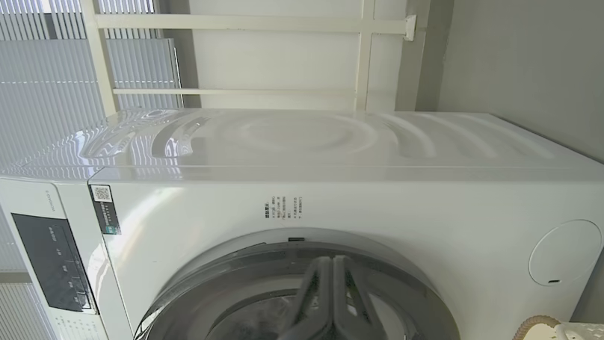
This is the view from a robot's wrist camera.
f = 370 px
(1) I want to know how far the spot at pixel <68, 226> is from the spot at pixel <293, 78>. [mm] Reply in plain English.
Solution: Measured point to point, the spot at pixel <68, 226> and the spot at pixel <293, 78> are 776 mm apart.
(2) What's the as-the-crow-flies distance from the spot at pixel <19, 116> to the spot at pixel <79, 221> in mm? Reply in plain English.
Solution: From the spot at pixel <19, 116> to the spot at pixel <79, 221> it is 952 mm.
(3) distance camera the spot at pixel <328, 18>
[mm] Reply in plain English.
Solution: The distance between the lens and the spot at pixel <328, 18> is 1009 mm.
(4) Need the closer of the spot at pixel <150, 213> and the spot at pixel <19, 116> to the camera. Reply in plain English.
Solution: Of the spot at pixel <150, 213> and the spot at pixel <19, 116>, the one in front from the camera's view is the spot at pixel <150, 213>.
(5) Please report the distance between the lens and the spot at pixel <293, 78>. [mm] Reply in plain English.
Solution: Looking through the camera, the spot at pixel <293, 78> is about 1070 mm away.
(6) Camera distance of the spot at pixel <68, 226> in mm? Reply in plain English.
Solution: From the lens, the spot at pixel <68, 226> is about 400 mm away.
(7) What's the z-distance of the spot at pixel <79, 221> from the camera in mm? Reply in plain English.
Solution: Looking through the camera, the spot at pixel <79, 221> is about 397 mm away.
